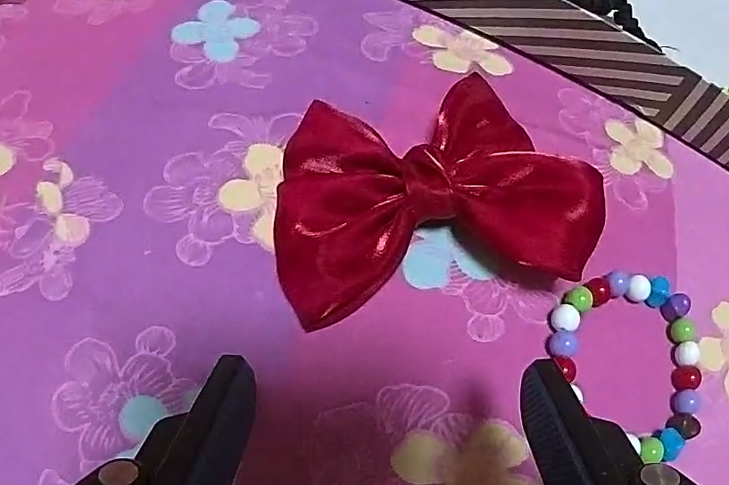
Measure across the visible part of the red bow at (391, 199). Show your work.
Real span ≈ 10.3 cm
Opposite edges: (273, 223), (583, 162)
Span in the image = √((583 - 273)² + (223 - 162)²) = 316 px
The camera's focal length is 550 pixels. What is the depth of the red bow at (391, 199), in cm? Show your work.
Distance from the camera = focal length · real span / span in the image = 550 · 10.3 / 316 = 17.9 cm
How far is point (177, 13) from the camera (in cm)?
22.1
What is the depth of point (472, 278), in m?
0.178
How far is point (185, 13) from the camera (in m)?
0.221
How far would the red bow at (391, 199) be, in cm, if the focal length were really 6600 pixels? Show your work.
Distance from the camera = focal length · real span / span in the image = 6600 · 10.3 / 316 = 215.1 cm
